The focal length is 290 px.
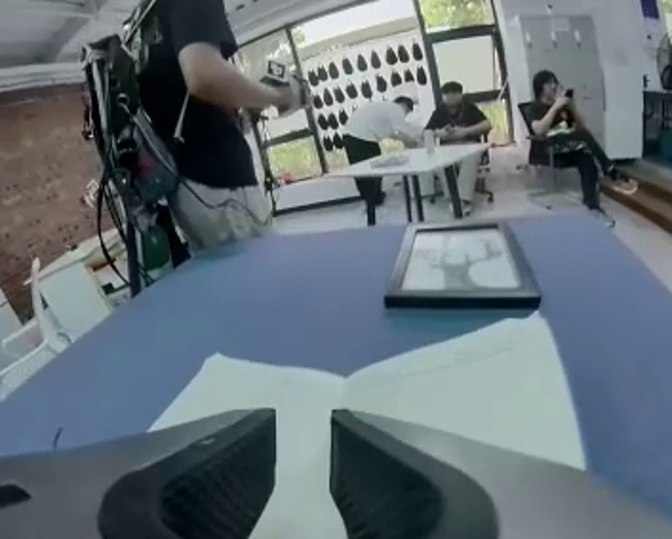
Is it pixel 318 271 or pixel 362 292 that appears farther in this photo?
pixel 318 271

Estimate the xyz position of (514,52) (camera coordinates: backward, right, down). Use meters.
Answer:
(-2.623, 2.113, -2.464)

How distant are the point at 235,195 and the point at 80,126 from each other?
144.53 inches

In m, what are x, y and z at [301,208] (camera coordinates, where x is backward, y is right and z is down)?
(-4.510, -0.538, -0.973)

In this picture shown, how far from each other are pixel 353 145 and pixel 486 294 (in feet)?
9.589

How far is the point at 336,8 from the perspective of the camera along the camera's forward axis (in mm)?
3084

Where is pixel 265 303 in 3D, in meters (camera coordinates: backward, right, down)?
(-0.384, -0.096, 0.047)

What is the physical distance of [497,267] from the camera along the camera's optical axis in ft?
1.053

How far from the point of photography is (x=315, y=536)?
0.133 metres

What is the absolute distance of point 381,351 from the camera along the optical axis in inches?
10.36

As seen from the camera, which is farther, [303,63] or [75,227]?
[303,63]

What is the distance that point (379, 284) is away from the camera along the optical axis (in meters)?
0.365

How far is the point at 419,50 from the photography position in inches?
125.99

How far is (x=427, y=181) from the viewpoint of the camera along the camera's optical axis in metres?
3.468

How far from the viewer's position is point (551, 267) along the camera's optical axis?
1.014 ft

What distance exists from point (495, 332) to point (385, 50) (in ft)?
14.001

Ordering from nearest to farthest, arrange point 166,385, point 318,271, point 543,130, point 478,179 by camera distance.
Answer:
point 166,385 < point 318,271 < point 543,130 < point 478,179

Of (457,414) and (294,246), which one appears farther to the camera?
(294,246)

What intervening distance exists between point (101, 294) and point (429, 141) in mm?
2483

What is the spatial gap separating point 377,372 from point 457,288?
13.1 centimetres

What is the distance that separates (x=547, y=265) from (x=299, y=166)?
14.884ft

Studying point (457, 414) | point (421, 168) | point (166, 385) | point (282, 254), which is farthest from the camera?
point (421, 168)

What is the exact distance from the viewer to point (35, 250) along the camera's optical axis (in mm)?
2069
